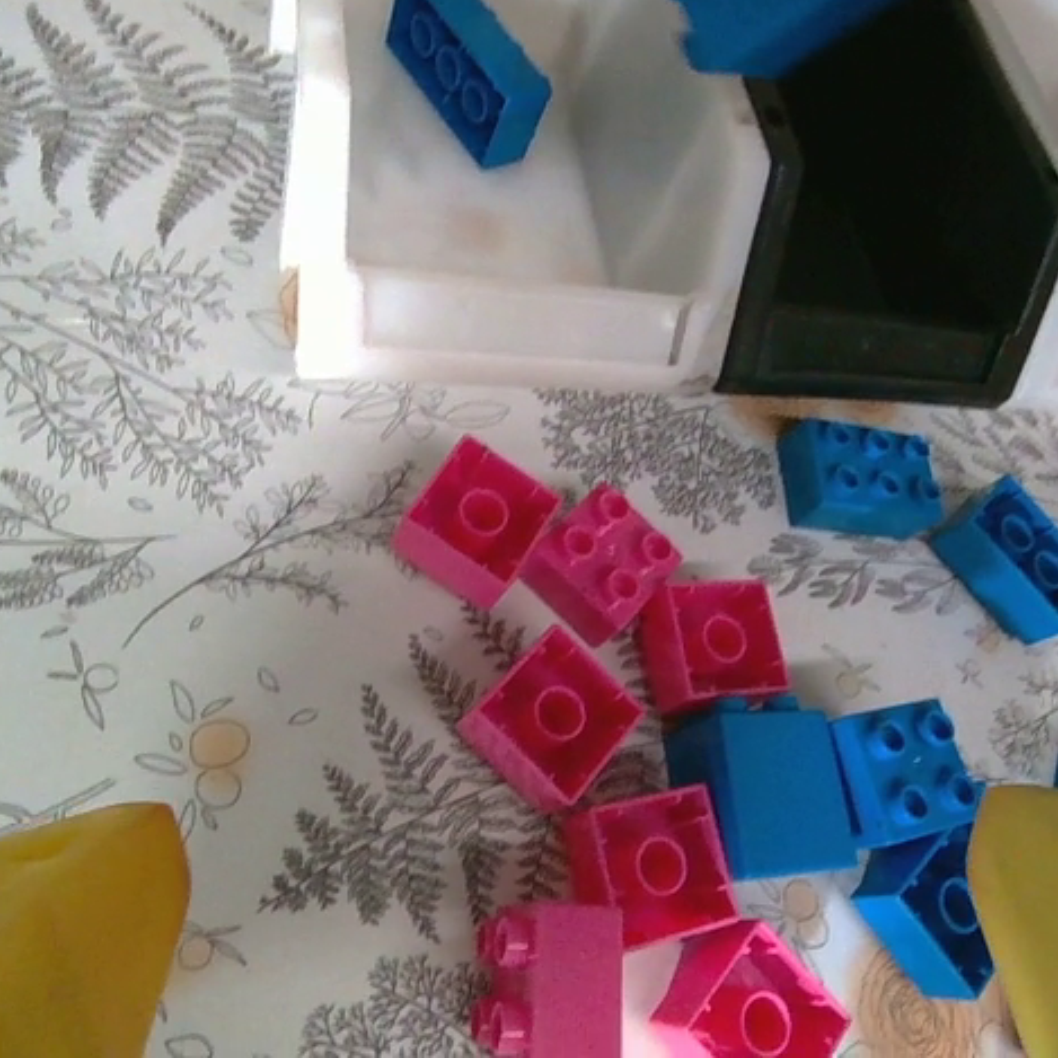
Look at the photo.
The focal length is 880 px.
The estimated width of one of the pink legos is 3.5 cm.
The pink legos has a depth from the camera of 21.3 cm.
